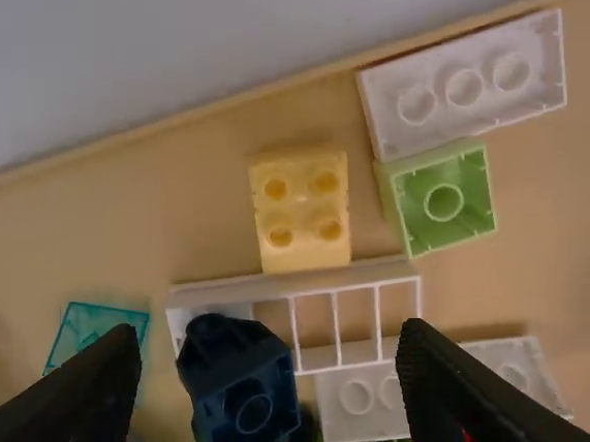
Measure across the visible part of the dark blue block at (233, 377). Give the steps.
Actual size ≈ 3.7 cm
Edges: (180, 377), (293, 377)
Size in pixels = 293 - 180 = 113 px
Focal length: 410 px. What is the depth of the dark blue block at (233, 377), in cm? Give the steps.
Depth = focal length * actual size / size in pixels = 410 * 3.7 / 113 = 13.4 cm
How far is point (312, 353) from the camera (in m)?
0.173
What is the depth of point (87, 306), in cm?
16.6
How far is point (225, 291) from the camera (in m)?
0.159
